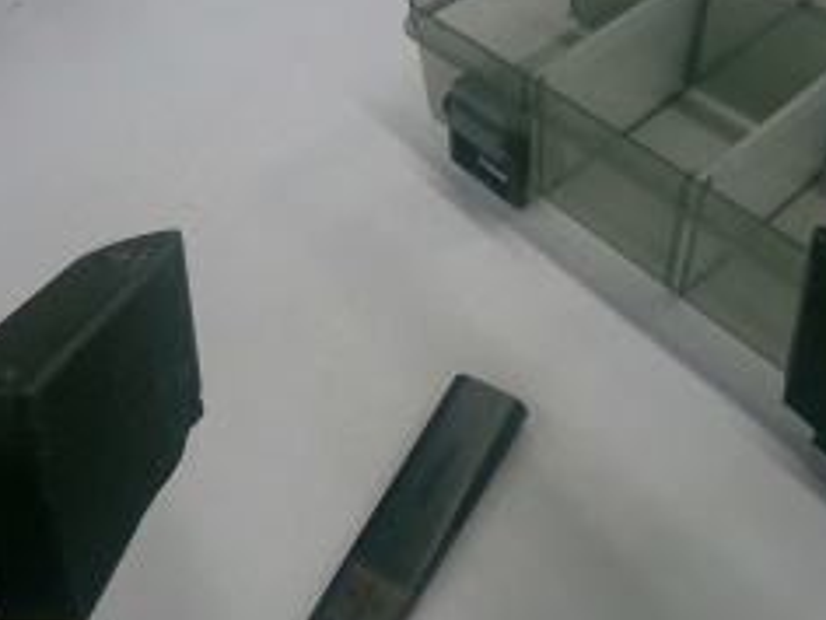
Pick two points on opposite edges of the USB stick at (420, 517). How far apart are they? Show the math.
Real span: about 1.7 cm
Edges: (382, 495), (454, 538)
Apparent span = sqrt((454 - 382)^2 + (538 - 495)^2) = 84 px
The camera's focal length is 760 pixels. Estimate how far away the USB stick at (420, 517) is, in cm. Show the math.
Depth = focal length * real span / apparent span = 760 * 1.7 / 84 = 15.4 cm
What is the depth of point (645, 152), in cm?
16.0
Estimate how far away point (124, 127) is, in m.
0.248
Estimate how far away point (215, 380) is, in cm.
18.7
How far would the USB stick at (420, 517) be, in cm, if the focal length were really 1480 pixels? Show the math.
Depth = focal length * real span / apparent span = 1480 * 1.7 / 84 = 30.0 cm
